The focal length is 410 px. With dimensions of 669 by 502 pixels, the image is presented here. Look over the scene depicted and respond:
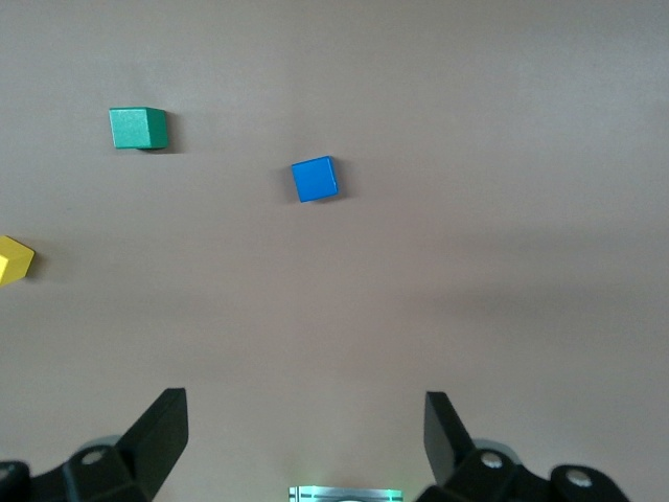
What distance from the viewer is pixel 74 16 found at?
518 millimetres

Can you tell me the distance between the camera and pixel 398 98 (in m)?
0.528

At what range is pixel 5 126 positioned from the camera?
557 mm

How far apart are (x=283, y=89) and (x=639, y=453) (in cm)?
78.3

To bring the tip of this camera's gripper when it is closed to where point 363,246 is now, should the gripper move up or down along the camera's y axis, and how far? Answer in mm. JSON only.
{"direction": "up", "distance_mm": 69}

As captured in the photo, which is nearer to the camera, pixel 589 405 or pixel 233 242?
pixel 233 242

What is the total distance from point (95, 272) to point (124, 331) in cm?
10.1

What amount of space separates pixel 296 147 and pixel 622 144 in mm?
434

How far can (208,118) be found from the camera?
0.544 metres

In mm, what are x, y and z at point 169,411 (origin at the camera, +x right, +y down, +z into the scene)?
(-56, 53, 134)

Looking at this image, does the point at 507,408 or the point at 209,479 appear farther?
the point at 209,479

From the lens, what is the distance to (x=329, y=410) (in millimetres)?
651

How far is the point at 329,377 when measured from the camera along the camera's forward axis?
0.635 meters

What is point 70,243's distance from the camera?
1.957 feet

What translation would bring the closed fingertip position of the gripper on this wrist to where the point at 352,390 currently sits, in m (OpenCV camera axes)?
(0.035, 0.159, 0.476)

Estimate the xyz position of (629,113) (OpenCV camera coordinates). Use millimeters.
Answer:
(381, -181, 521)

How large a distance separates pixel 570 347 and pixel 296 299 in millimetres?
419

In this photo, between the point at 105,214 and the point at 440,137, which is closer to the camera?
the point at 440,137

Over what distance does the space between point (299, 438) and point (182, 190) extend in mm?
436

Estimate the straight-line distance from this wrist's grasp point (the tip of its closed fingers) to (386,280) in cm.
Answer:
43.6

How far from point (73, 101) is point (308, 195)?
0.349 m

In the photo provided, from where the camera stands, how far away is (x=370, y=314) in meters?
0.606

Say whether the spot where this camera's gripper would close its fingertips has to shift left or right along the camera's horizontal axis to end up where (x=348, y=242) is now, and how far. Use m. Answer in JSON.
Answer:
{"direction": "right", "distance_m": 0.027}

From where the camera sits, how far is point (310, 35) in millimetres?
513

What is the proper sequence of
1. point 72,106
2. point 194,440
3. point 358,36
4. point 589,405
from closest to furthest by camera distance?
point 358,36 < point 72,106 < point 589,405 < point 194,440

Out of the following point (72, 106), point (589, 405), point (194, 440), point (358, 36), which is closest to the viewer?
point (358, 36)

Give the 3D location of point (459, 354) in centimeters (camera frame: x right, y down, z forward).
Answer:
(18.6, 15.5, 61.6)
